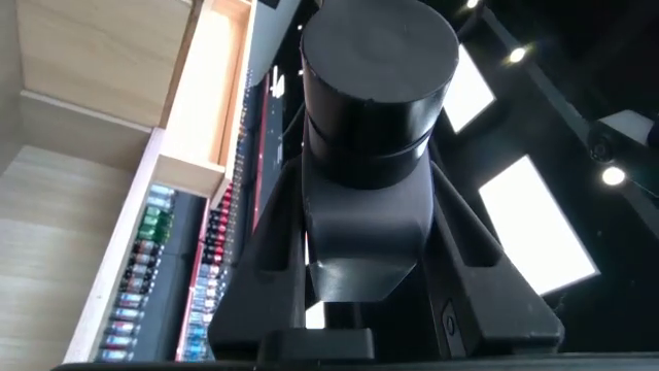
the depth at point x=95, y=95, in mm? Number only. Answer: 677
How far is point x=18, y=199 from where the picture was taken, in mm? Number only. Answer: 640
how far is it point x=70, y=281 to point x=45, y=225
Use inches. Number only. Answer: 5.0
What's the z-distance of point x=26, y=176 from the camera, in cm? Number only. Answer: 67.2
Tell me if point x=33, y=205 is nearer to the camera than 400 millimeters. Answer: no
